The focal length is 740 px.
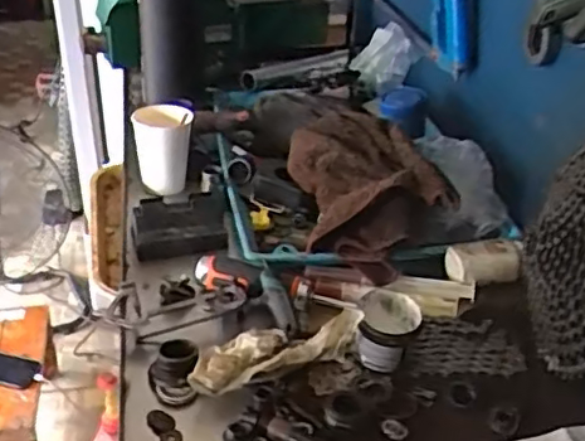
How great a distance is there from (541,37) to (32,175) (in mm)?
2145

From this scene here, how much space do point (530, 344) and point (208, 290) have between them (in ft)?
0.968

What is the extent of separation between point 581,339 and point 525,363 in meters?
0.073

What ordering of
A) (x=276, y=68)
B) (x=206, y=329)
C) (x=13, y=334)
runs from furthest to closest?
1. (x=13, y=334)
2. (x=276, y=68)
3. (x=206, y=329)

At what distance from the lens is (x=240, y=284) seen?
69.7 centimetres

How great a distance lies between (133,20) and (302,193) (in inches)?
16.92

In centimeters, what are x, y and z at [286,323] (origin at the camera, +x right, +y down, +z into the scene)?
(-0.6, 9.2, 66.3)

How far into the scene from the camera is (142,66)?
3.575ft

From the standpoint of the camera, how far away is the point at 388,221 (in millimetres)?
732

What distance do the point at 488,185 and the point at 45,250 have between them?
5.970 feet

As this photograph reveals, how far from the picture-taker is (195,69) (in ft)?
3.629

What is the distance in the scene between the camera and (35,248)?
7.541 feet

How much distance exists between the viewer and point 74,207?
7.847ft

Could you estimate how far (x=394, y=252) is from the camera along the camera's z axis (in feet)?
2.414

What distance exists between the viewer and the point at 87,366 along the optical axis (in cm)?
193.0

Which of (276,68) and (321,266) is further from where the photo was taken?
(276,68)

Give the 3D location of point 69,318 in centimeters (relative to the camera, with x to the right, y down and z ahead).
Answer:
(-63.5, 27.8, 207.7)

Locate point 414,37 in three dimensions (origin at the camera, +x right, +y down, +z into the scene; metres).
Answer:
(0.167, -0.251, 1.014)

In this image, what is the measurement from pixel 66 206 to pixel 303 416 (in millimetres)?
1988

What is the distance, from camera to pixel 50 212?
2.457 metres

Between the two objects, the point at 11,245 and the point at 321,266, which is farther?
the point at 11,245

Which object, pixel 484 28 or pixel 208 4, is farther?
pixel 208 4

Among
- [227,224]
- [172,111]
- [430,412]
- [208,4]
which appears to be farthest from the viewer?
[208,4]
